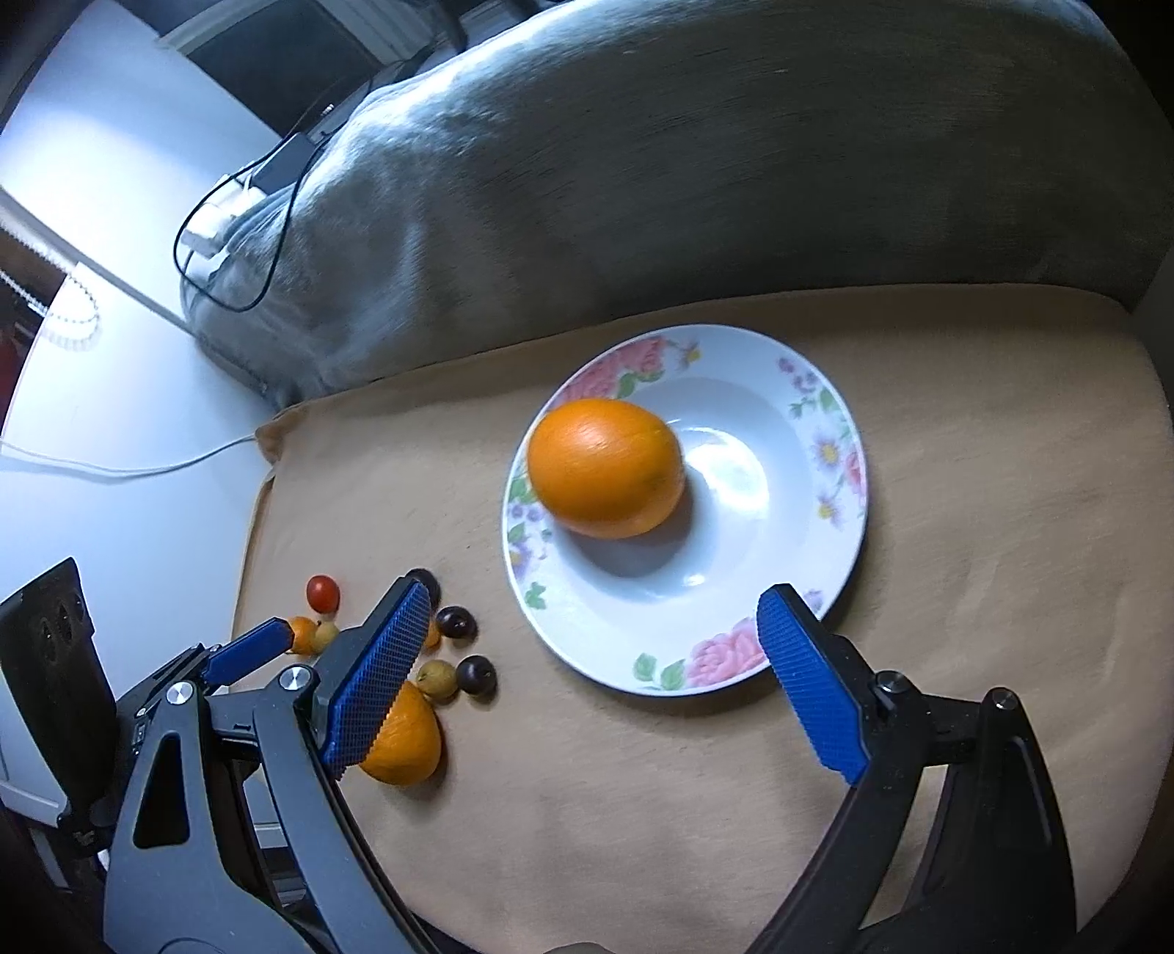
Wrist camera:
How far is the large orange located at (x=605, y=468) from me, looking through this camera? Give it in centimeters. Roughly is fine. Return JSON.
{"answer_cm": 19}
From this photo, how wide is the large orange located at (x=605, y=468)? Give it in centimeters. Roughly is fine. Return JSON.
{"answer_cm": 7}
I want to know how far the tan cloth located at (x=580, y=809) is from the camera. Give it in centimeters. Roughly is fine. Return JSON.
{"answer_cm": 19}
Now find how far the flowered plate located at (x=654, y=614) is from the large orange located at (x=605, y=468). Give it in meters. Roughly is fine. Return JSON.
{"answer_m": 0.08}
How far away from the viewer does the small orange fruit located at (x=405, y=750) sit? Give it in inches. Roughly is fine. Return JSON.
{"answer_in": 8}
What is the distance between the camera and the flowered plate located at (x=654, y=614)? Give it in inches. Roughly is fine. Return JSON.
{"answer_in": 8}
